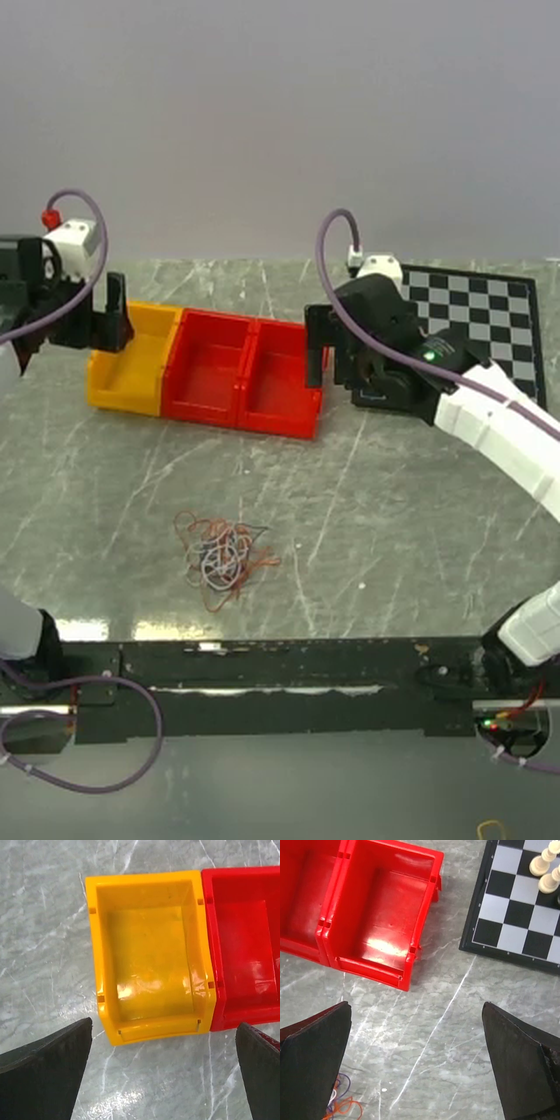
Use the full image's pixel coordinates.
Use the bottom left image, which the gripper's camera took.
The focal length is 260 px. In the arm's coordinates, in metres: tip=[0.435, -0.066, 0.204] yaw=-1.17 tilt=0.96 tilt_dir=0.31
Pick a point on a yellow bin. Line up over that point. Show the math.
Yellow bin: pixel (145, 879)
Spot straight below the gripper: (153, 1020)
Offset right in the image ≈ -0.013 m
Offset up in the image ≈ 0.146 m
Image right, in the arm's axes = (cos(yaw), sin(yaw)) = (cos(-1.17), sin(-1.17)) = (0.390, -0.921)
Image up, in the arm's axes = (-sin(yaw), cos(yaw)) = (0.921, 0.390)
Move = offset right × image right + offset up × image up = -0.013 × (0.390, -0.921) + 0.146 × (0.921, 0.390) = (0.129, 0.069) m
Target = tip + move = (0.435, -0.066) + (0.129, 0.069) = (0.564, 0.003) m
Distance to move = √(0.129² + 0.069²) = 0.146 m
Lined up before the move (within 0.02 m)? 0.146 ≥ 0.02, so no
